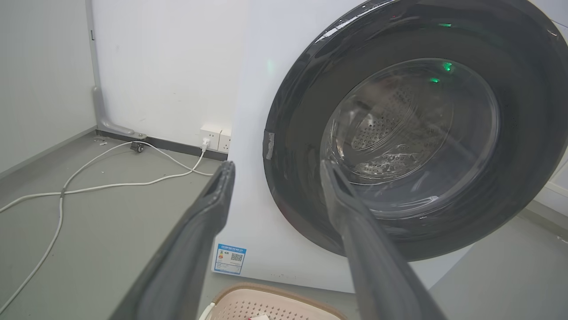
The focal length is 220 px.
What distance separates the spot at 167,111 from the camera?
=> 1.014 m.
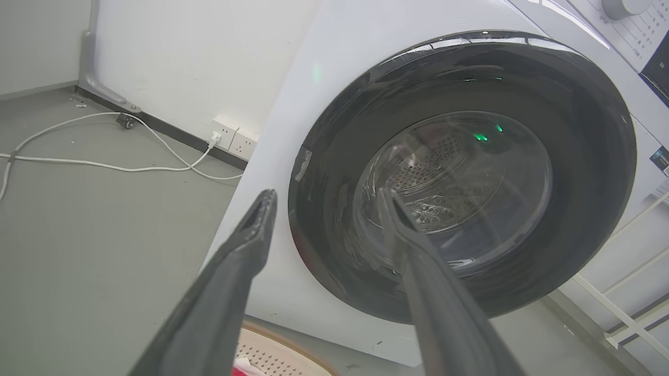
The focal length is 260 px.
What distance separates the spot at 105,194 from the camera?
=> 0.690 m.
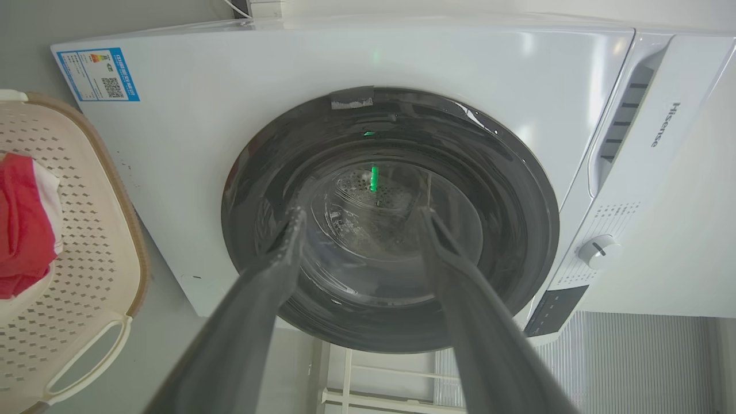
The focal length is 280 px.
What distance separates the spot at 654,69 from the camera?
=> 0.282 m.
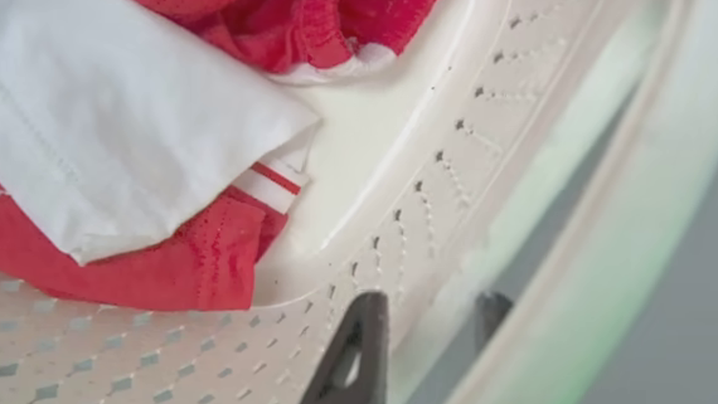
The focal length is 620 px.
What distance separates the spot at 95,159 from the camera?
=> 0.223 m.
